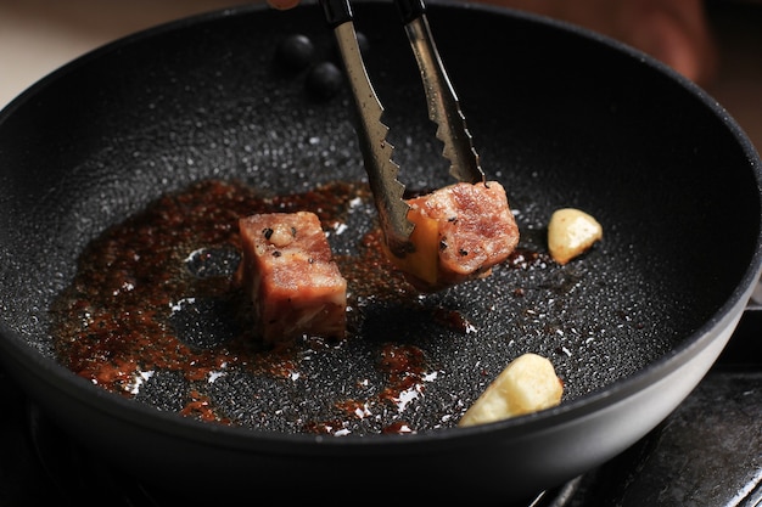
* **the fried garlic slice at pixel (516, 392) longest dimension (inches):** 1
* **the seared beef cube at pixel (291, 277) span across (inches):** 1
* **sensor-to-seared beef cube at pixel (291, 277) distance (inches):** 17
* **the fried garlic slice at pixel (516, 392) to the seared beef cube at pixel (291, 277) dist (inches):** 3
